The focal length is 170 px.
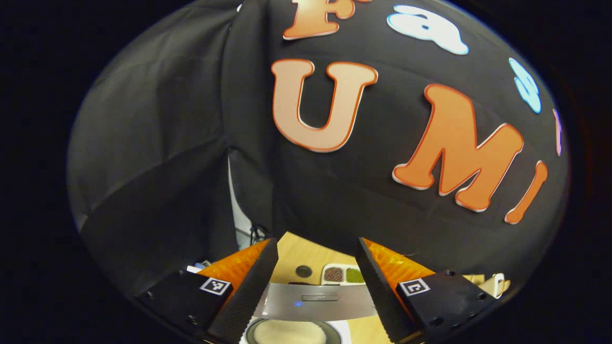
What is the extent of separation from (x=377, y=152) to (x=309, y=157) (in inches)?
8.97

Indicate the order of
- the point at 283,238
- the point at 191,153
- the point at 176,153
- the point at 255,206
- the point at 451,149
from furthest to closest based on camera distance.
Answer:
1. the point at 255,206
2. the point at 283,238
3. the point at 191,153
4. the point at 176,153
5. the point at 451,149

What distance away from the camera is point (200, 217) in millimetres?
678

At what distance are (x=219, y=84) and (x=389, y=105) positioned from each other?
2.134 feet

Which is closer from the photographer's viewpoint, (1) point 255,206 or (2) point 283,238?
(2) point 283,238

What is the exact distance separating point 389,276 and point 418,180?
41.8 cm

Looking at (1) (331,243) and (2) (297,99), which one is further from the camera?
(1) (331,243)

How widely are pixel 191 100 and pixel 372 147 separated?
2.130 ft

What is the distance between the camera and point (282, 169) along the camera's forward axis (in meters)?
0.67

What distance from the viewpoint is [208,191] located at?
2.255 feet

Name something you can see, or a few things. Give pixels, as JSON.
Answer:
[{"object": "pale inner pot", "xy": [289, 336]}]

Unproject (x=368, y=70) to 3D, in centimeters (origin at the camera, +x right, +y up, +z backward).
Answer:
(16.2, 31.4, -34.9)

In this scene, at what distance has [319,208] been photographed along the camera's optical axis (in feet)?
2.08

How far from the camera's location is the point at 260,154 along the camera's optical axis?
730mm

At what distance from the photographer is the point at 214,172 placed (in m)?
0.69

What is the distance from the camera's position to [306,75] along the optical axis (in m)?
0.45

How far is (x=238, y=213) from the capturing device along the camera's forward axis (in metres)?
1.00

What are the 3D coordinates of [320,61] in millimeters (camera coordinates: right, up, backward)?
(39, 383, -406)
